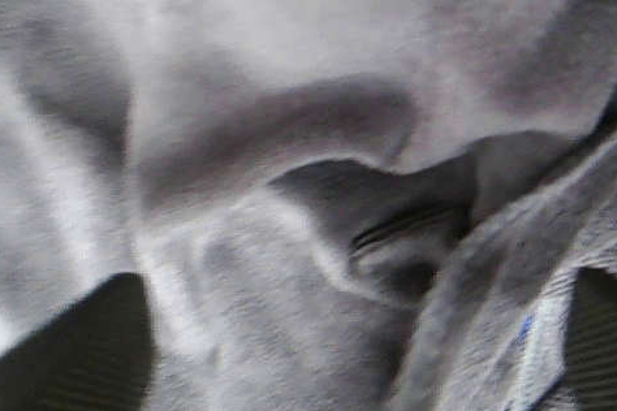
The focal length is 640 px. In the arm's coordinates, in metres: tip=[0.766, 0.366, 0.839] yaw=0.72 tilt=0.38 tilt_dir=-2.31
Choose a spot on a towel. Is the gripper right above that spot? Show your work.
Towel: pixel (335, 60)
Where the gripper would land: (423, 206)
Error right in the image ≈ -0.013 m
Error up in the image ≈ 0.042 m
Image right, in the arm's axes = (cos(yaw), sin(yaw)) = (cos(0.72), sin(0.72)) = (0.752, 0.659)
Image up, in the arm's axes = (-sin(yaw), cos(yaw)) = (-0.659, 0.752)
Move = error right × image right + error up × image up = -0.013 × (0.752, 0.659) + 0.042 × (-0.659, 0.752) = (-0.037, 0.023) m
Target = tip + move = (0.766, 0.366) + (-0.037, 0.023) = (0.729, 0.389) m
Distance to move = √((-0.037)² + 0.023²) = 0.044 m
Lined up (within 0.02 m)? 0.044 ≥ 0.02, so no
